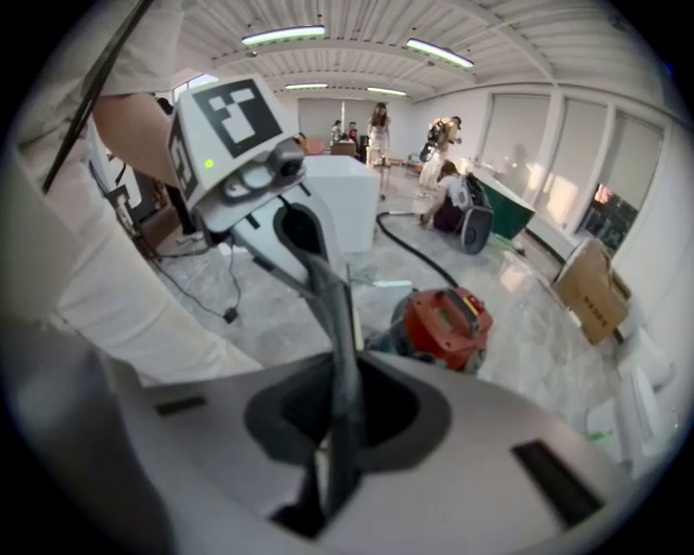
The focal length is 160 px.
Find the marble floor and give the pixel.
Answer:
[532, 324]

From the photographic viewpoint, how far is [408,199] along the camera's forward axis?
7.779 feet

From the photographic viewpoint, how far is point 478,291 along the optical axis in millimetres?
1014

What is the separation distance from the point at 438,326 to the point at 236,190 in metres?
0.422

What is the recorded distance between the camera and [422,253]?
128.2 centimetres

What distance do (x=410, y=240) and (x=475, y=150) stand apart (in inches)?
144.57

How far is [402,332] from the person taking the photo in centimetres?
41.1

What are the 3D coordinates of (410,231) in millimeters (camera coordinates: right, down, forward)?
(596, -417, 1589)

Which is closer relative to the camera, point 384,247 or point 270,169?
point 270,169

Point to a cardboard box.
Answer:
(594, 291)

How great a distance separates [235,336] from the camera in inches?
28.43

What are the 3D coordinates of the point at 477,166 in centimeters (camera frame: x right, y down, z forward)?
(259.9, -219.5, 252.0)

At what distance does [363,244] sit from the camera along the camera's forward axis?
4.185ft

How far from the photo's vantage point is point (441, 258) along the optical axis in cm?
127.7

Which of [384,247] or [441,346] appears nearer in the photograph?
[441,346]

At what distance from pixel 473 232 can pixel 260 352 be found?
1880 mm

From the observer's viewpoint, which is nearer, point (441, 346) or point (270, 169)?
point (270, 169)

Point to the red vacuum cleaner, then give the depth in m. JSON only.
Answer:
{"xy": [448, 322], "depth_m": 0.355}

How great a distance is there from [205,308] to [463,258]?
2029 millimetres

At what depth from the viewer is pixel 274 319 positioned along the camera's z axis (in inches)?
32.20
